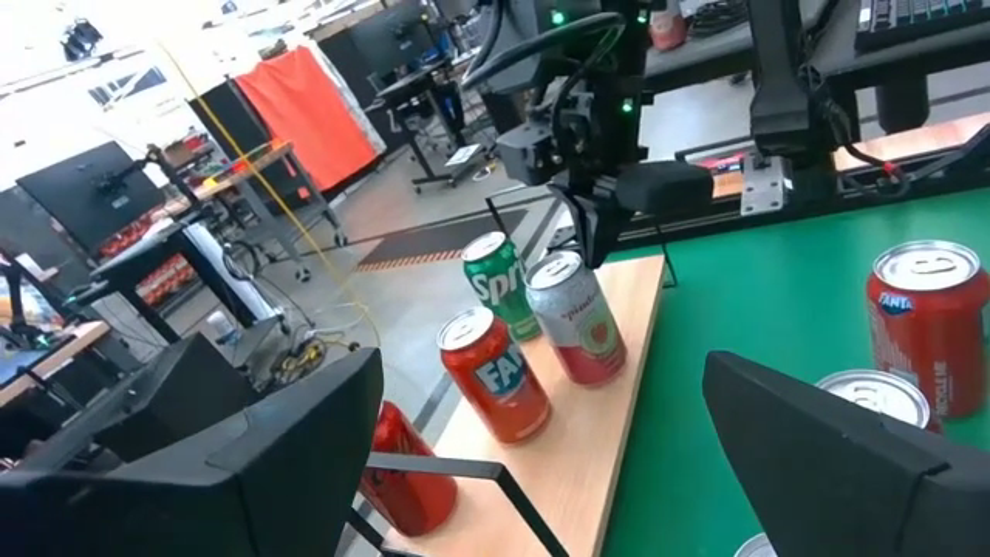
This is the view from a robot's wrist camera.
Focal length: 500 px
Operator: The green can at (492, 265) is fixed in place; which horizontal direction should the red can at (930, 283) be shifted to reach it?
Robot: Left.
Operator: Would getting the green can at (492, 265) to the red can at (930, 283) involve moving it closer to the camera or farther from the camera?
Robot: Closer.
